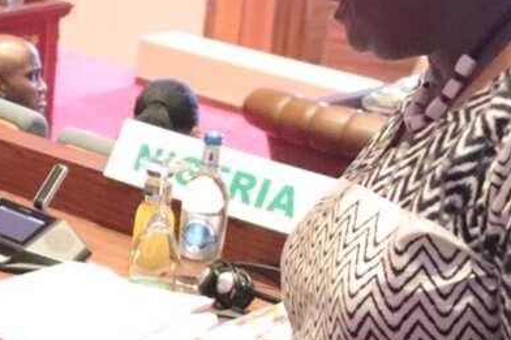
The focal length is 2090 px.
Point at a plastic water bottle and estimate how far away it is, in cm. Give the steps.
Position in the image: (204, 215)
Edge pixels: (192, 287), (217, 132)
Size in the image = √((217 − 192)² + (287 − 132)²) = 157 px
Physical size ≈ 21.3 cm
Distance from the camera = focal length × physical size ÷ size in the image = 2090 × 21.3 ÷ 157 = 283.5 cm
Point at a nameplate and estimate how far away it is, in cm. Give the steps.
Position in the image: (239, 171)
Edge pixels: (116, 145), (317, 202)
Size in the image = √((317 − 116)² + (202 − 145)²) = 209 px
Physical size ≈ 28.7 cm
Distance from the camera = focal length × physical size ÷ size in the image = 2090 × 28.7 ÷ 209 = 287.0 cm
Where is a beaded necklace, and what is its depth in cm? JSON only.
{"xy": [460, 70], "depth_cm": 212.8}
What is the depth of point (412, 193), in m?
2.10
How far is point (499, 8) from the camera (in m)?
2.12
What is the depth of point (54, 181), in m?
3.06
